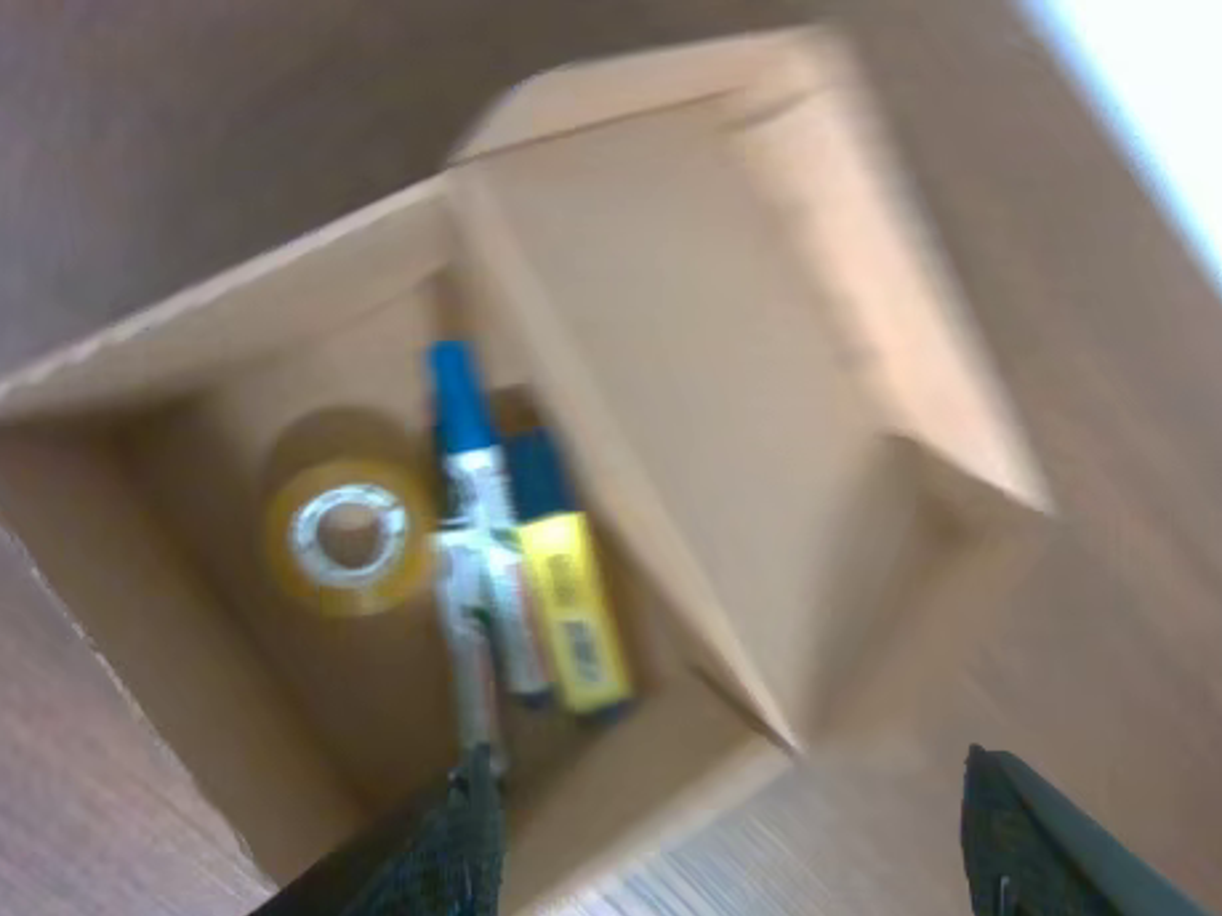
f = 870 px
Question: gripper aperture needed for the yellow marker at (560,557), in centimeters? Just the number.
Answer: 2.5

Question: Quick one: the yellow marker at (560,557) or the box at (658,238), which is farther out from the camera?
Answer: yellow marker

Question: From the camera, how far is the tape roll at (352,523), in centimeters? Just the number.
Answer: 31.2

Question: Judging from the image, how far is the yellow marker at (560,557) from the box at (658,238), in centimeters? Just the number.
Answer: 12.3

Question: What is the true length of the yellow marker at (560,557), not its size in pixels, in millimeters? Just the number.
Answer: 115

